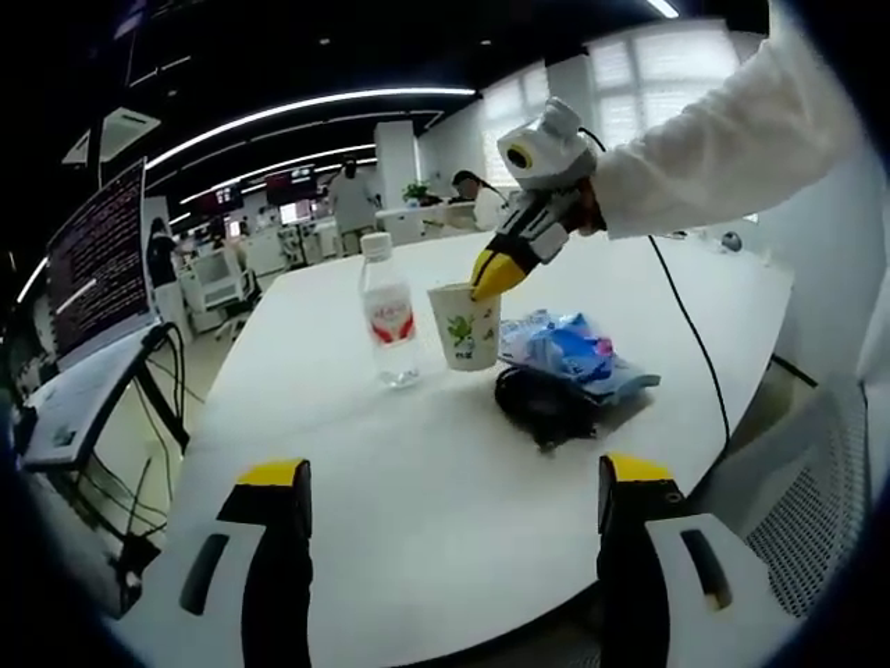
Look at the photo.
Input: Do you see a white paper cup anywhere?
Output: Yes
Input: Locate a crinkly blue packet and estimate the distance from the camera (inches). Answer "none" if you can't see it.
Output: (x=570, y=348), 13.0 in
